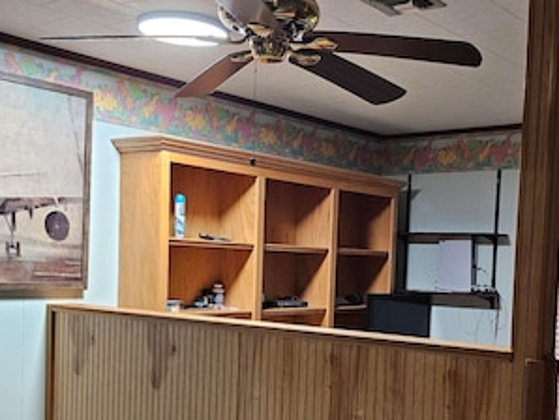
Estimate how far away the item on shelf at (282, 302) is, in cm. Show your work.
Opposite edges: (262, 303), (308, 301)
Physical size ≈ 26.9 cm
Apparent size = √((308 - 262)² + (303 - 301)²) = 46 px
Focal length ≈ 830 px
Depth = focal length · physical size / apparent size = 830 · 26.9 / 46 = 485.4 cm
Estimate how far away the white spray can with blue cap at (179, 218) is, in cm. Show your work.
Opposite edges: (179, 192), (178, 238)
Physical size ≈ 23.4 cm
Apparent size = √((179 - 178)² + (238 - 192)²) = 46 px
Depth = focal length · physical size / apparent size = 830 · 23.4 / 46 = 422.2 cm
